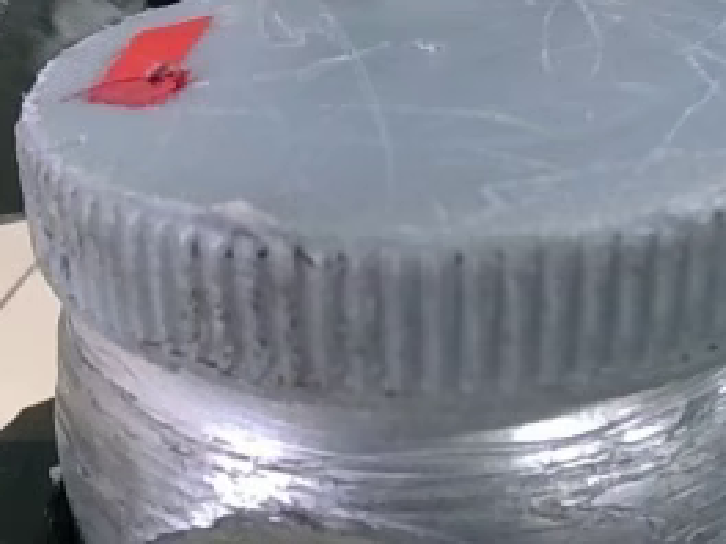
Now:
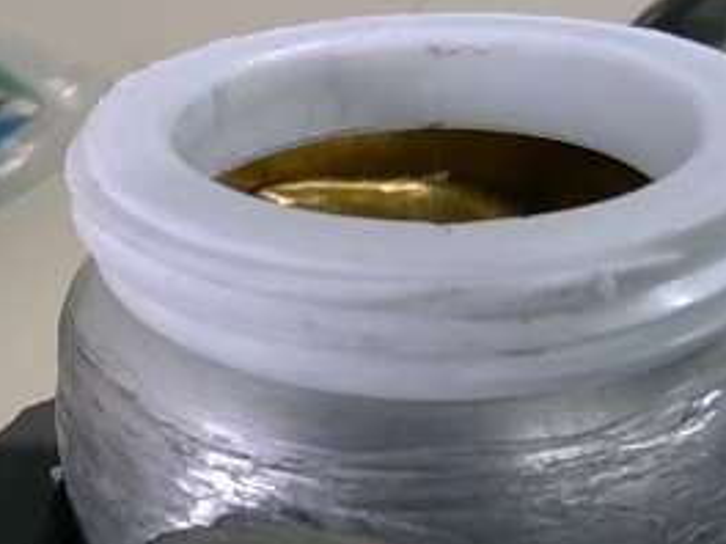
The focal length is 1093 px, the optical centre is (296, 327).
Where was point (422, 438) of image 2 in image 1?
moved
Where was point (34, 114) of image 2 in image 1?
out of view
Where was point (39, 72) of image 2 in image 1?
out of view
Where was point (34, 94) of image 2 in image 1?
out of view
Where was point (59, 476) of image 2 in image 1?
on the gripper
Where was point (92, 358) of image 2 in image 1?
on the gripper
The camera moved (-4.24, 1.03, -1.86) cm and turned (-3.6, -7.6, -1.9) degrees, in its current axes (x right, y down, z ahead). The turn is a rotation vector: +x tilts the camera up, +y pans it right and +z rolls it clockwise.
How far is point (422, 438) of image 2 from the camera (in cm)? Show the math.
In image 1: it moved, so can't triangulate
Depth by eye ≈ 5.7 cm
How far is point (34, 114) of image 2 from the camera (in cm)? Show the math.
In image 1: out of view, so can't triangulate
Depth by eye ≈ 43.6 cm
